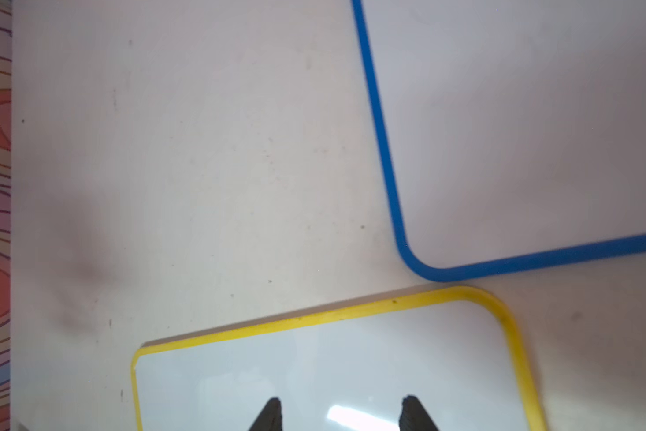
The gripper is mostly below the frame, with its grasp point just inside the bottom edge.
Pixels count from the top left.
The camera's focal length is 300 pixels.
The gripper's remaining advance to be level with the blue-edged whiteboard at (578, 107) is sixty-two millimetres.
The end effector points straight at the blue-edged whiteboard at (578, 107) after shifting eighty-nine millimetres right and eighty-one millimetres up.
